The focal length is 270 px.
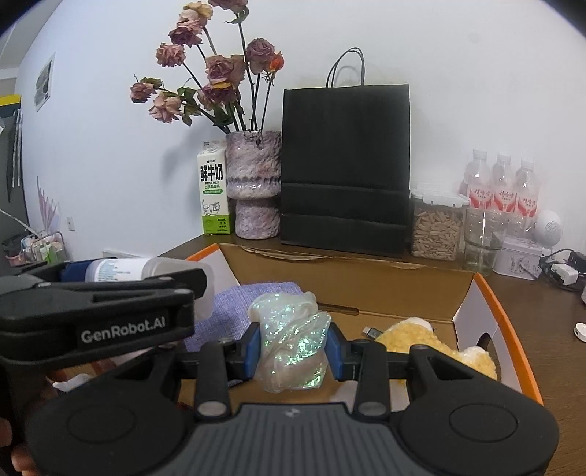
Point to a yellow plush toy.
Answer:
[414, 338]

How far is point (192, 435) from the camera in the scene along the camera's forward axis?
0.150ft

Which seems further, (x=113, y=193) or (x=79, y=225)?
(x=79, y=225)

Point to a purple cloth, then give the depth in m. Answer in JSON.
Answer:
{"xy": [234, 311], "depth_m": 0.267}

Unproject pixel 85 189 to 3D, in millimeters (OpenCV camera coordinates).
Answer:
(-1016, -367, 1008)

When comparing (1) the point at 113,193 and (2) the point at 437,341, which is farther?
(1) the point at 113,193

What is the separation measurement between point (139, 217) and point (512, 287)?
3.730 ft

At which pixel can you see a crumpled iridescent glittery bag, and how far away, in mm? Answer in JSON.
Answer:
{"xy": [290, 347], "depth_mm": 128}

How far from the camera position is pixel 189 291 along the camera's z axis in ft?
0.349

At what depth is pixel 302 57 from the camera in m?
0.515

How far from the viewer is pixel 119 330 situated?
0.252ft

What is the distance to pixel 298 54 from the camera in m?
0.514

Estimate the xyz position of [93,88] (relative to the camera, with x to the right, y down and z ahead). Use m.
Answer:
(-0.899, -0.792, 0.775)

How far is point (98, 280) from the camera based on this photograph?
0.149 meters

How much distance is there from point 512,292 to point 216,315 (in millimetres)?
456

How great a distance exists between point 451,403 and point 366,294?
0.882ft

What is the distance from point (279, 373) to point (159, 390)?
71 millimetres

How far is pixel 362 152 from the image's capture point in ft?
1.519

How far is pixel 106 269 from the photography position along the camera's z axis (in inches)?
5.89

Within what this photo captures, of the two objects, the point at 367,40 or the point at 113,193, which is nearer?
the point at 367,40

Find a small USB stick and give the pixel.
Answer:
[372,331]
